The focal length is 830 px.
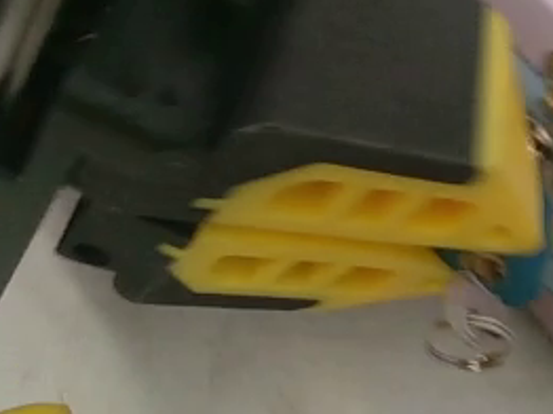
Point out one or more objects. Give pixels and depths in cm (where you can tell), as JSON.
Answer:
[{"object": "padlock", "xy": [522, 273], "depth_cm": 14.8}, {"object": "small metal ring", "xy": [469, 336]}]

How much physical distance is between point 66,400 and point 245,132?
0.11 m

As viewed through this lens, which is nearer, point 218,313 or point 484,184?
point 484,184

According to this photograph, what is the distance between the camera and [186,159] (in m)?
0.10

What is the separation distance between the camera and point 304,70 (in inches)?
4.25

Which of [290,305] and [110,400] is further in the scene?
[110,400]

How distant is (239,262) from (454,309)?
0.09 m

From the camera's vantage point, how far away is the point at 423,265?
0.14m

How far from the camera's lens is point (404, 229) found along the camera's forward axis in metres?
0.13

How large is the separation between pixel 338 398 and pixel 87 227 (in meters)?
0.10

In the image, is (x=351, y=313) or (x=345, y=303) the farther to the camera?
(x=351, y=313)

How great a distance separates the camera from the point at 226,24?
0.379 feet

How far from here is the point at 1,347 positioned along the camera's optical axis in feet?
0.64

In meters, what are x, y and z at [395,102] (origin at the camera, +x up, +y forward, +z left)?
(0.015, 0.114, -0.017)

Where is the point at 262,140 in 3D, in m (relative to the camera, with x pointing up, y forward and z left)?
(0.008, 0.103, 0.002)

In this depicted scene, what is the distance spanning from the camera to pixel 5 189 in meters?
0.12

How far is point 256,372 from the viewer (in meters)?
0.20

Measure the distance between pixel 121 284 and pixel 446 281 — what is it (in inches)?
2.27
